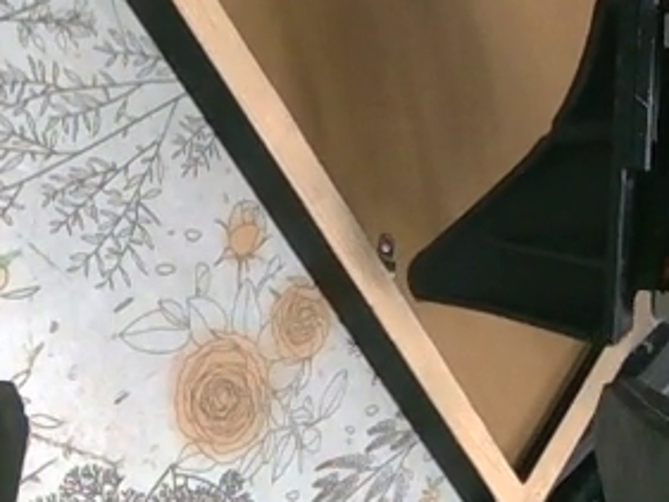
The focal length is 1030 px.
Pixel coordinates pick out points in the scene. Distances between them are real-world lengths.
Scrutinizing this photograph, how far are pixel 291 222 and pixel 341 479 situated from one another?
0.096 m

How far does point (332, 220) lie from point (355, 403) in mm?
70

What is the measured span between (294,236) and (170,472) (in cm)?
9.2

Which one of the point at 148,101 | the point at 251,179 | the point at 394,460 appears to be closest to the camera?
the point at 148,101

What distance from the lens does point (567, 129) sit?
0.989ft

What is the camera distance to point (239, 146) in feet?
1.131

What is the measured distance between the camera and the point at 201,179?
13.26 inches

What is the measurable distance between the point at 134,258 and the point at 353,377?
4.00 inches

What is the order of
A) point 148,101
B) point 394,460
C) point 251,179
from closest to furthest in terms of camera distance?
point 148,101 → point 251,179 → point 394,460

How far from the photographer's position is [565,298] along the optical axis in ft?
1.030

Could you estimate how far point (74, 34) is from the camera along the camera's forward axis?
308mm

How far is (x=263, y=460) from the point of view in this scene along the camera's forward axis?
0.348 meters

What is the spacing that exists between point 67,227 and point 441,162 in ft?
0.536

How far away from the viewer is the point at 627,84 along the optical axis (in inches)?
11.10

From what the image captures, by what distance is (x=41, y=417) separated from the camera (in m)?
0.294

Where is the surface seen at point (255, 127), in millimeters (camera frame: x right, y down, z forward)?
(-26, -41, 342)

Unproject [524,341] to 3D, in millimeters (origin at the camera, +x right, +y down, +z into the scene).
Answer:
(81, 39, 438)

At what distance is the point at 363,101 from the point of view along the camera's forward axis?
0.381 m

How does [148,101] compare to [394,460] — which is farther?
[394,460]

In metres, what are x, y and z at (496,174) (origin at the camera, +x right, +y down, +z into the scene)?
(0.068, -0.032, 0.432)

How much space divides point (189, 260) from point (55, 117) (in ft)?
0.205
